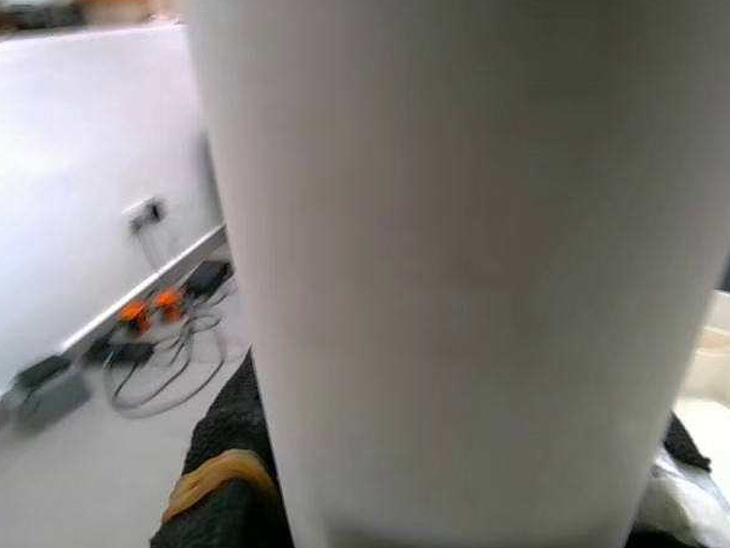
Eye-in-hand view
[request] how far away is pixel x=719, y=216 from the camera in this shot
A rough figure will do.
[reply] ~4 cm
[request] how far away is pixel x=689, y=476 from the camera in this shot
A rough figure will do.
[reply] ~6 cm
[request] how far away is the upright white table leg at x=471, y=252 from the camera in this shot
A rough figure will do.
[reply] ~4 cm
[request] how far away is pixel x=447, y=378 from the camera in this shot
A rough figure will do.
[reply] ~5 cm
